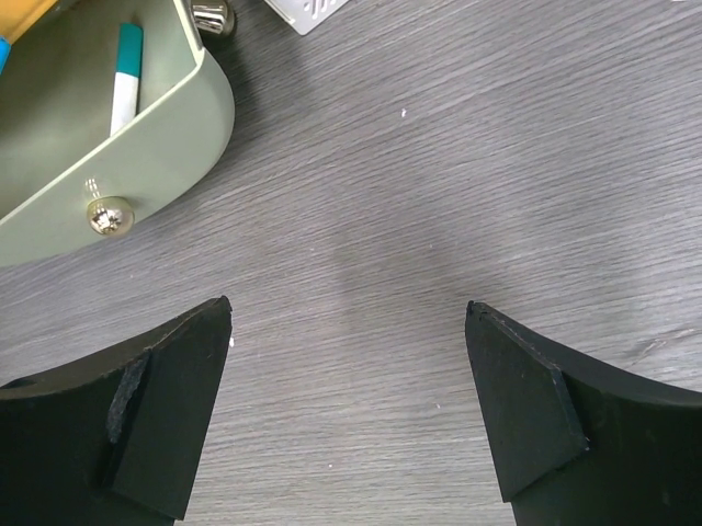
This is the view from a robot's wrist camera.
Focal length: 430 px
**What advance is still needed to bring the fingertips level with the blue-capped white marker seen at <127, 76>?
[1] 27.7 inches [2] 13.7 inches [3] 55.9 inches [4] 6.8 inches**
[4]

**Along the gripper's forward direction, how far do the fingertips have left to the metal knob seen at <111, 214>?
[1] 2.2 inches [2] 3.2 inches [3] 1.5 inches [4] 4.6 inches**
[2]

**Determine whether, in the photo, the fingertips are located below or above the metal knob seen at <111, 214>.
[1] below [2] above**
[1]

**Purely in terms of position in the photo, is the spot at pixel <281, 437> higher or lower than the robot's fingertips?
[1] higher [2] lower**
[2]

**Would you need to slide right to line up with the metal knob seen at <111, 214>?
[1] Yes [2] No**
[2]

